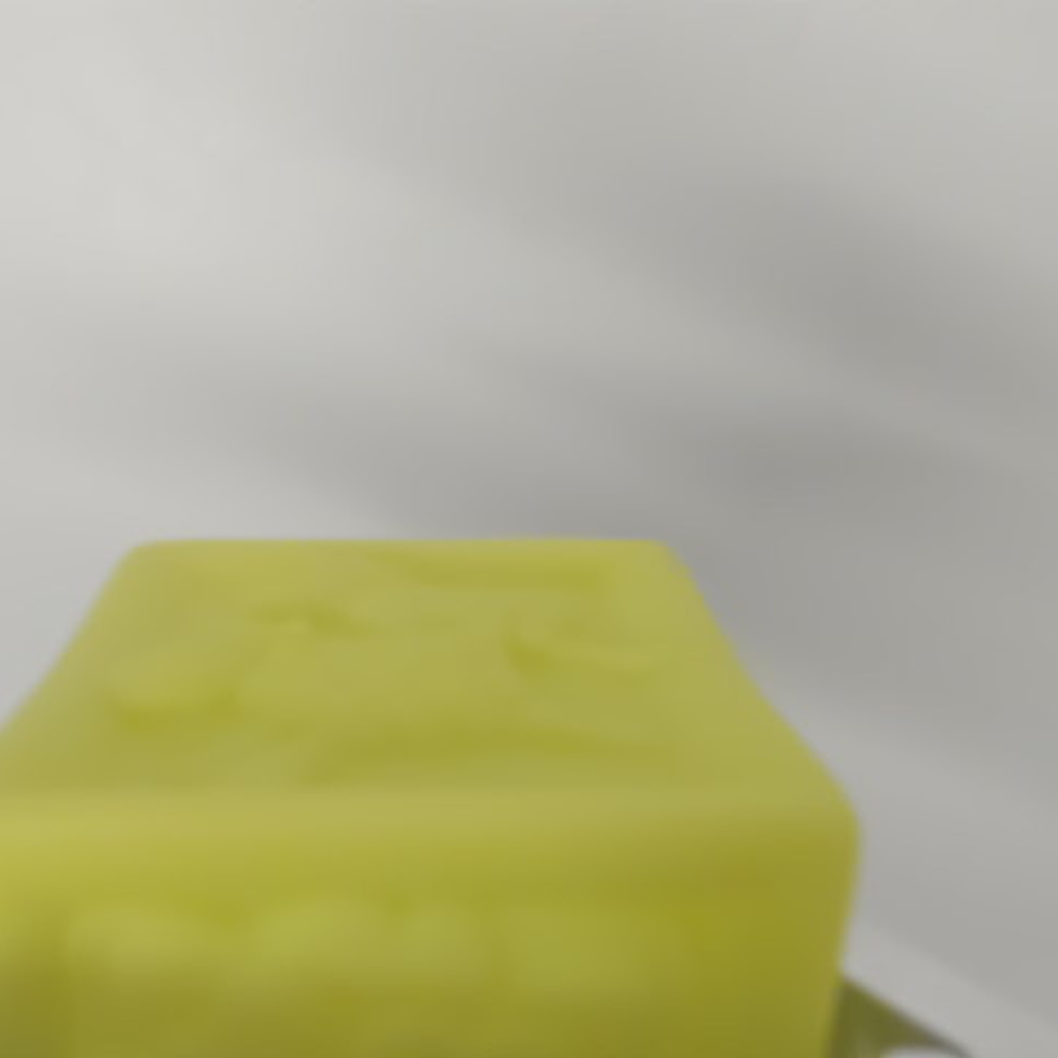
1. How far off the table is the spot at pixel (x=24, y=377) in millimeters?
0 millimetres
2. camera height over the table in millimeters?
283 millimetres
